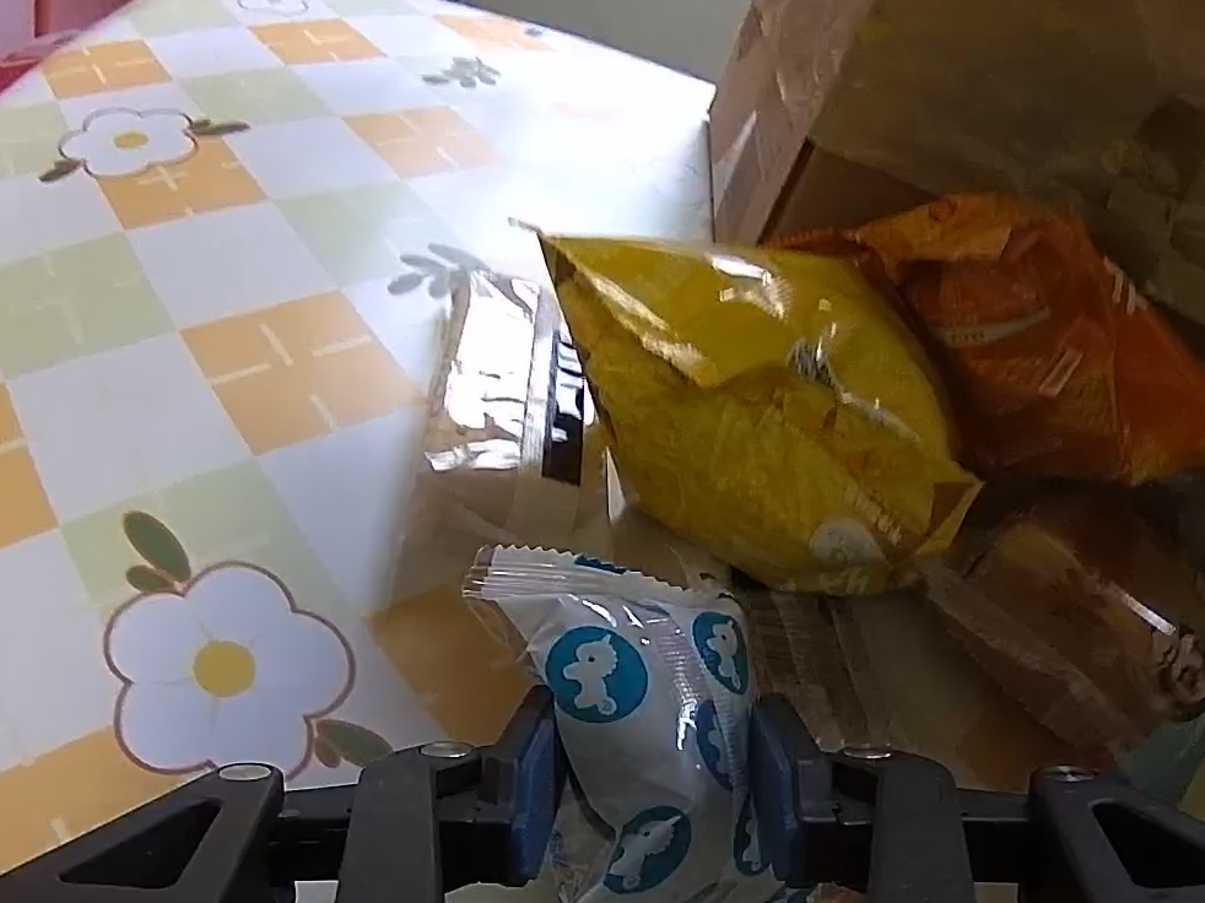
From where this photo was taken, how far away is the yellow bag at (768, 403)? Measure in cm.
17.6cm
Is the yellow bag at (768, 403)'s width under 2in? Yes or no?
No
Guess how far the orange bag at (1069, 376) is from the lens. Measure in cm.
19.4cm
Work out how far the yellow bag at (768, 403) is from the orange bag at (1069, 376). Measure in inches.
3.0in
